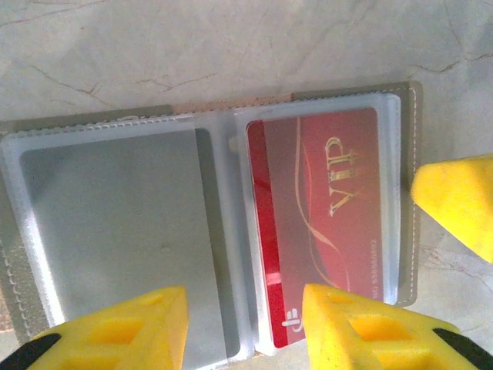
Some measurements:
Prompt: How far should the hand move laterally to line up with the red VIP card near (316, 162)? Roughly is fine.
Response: Right 1 in

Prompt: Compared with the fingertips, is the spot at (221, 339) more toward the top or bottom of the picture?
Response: Bottom

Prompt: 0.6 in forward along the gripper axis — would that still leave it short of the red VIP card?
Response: Yep

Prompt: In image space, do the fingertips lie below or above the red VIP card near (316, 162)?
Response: Below

